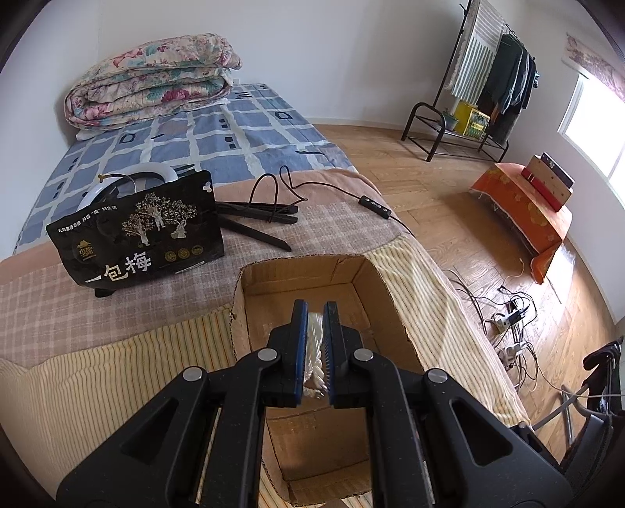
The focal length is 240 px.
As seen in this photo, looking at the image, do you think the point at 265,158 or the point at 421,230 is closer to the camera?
the point at 265,158

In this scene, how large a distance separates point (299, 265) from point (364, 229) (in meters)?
0.186

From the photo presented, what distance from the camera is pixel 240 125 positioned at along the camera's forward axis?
0.691 m

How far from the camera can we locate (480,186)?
1261 millimetres

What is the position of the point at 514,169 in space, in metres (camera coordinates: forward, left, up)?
(1.187, -1.407, 0.539)

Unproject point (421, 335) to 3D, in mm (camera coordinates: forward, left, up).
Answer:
(304, -154, -128)

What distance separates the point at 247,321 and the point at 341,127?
1.685 m

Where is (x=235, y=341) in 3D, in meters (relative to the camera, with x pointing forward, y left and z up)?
(0.207, 0.074, -0.090)

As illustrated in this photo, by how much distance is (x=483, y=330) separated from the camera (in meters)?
0.680

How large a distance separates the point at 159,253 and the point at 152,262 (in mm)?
17

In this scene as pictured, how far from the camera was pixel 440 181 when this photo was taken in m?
1.370

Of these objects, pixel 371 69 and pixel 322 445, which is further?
pixel 371 69

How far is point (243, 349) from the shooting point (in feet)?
0.735

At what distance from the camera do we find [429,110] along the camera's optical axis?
1.533 m

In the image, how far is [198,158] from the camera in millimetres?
532

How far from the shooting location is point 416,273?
37.4 centimetres

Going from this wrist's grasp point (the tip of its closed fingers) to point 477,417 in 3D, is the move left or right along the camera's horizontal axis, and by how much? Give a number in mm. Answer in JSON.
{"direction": "right", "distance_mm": 45}

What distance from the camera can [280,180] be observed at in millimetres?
481

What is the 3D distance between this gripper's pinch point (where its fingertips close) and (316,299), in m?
0.187

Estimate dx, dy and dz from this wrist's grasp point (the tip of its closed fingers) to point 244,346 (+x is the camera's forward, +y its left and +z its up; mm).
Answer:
(100, 73, -70)

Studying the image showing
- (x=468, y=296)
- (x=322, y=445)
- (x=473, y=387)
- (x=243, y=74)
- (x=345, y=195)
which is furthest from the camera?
(x=243, y=74)

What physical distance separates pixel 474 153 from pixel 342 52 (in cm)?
187.0

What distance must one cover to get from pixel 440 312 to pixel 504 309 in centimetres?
77.9

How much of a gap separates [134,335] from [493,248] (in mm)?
1438

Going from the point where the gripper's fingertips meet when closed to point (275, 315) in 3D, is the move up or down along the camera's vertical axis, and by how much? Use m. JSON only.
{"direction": "down", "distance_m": 0.051}

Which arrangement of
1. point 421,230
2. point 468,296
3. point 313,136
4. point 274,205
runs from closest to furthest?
1. point 274,205
2. point 313,136
3. point 468,296
4. point 421,230

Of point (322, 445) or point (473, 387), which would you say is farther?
point (473, 387)
